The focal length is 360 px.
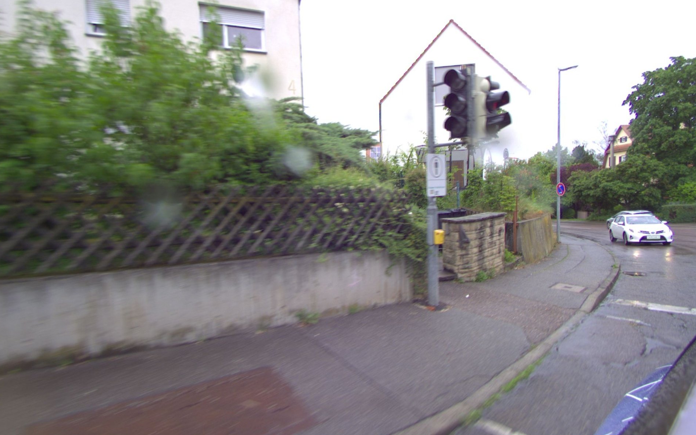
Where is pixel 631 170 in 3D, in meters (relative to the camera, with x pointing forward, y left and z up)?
(34.99, -27.03, 4.32)

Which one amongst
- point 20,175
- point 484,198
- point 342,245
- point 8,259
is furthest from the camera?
point 484,198

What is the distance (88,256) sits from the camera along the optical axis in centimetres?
348

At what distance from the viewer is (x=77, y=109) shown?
3134 mm

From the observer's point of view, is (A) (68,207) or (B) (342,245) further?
(B) (342,245)

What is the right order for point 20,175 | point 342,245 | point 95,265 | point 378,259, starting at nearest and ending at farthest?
1. point 20,175
2. point 95,265
3. point 342,245
4. point 378,259

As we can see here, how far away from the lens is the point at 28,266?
2.94 metres

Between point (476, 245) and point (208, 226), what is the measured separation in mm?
5205

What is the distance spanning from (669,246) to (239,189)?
1933cm

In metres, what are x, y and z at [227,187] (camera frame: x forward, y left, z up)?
(4.23, 1.41, 0.33)

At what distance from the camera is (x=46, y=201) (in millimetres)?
3007

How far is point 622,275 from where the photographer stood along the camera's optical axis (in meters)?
9.11

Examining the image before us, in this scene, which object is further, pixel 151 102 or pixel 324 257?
pixel 324 257

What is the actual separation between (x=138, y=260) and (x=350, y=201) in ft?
8.30

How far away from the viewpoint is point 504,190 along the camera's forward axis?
1148 centimetres

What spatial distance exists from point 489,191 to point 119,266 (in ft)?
34.9

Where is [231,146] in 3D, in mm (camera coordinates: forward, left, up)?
(4384, 1405, 826)

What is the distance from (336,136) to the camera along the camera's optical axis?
9519 millimetres

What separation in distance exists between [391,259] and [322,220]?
1.22 metres

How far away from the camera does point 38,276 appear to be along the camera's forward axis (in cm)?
317

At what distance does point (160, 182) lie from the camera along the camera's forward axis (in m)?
3.42

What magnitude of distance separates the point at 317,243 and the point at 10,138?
316 centimetres

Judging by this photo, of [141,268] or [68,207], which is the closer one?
[68,207]
